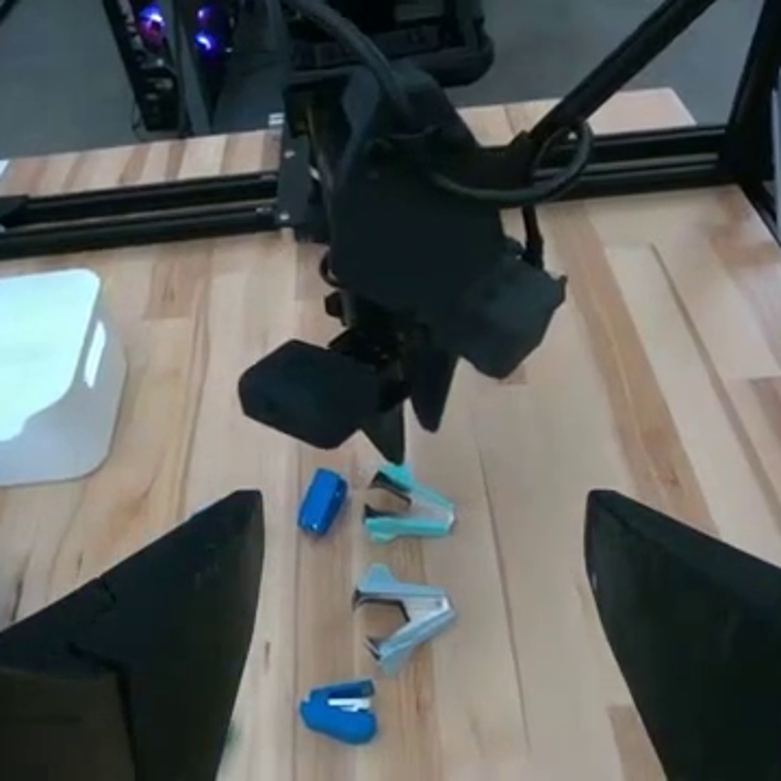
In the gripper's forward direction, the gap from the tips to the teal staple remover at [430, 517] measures 11.5 inches.
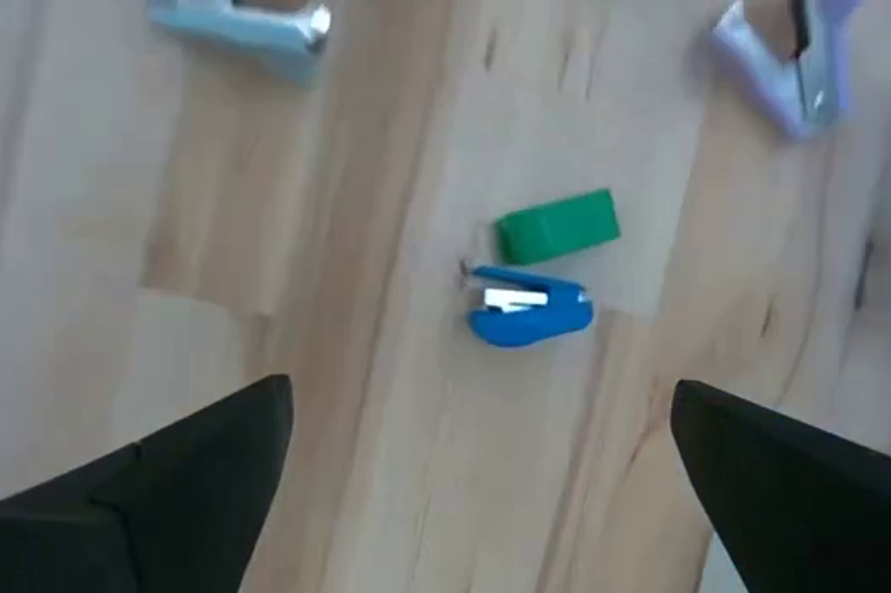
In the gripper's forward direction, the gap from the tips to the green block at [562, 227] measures 3.0 inches.
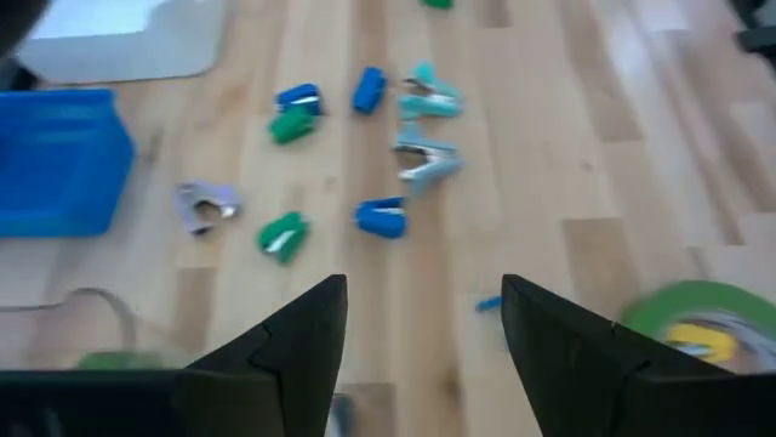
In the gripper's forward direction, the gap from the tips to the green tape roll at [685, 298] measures 4.9 inches.
